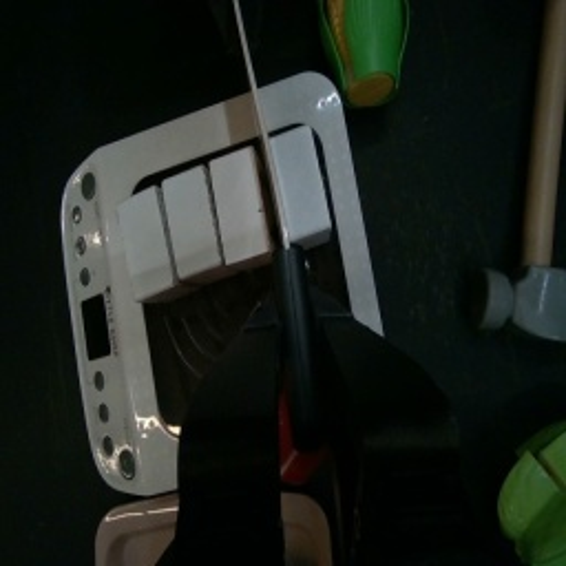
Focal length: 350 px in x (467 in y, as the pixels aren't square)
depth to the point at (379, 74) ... 19.0 cm
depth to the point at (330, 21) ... 20.0 cm
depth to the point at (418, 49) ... 22.4 cm
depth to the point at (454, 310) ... 21.6 cm
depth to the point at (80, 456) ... 23.7 cm
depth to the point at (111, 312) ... 20.8 cm
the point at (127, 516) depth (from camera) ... 22.3 cm
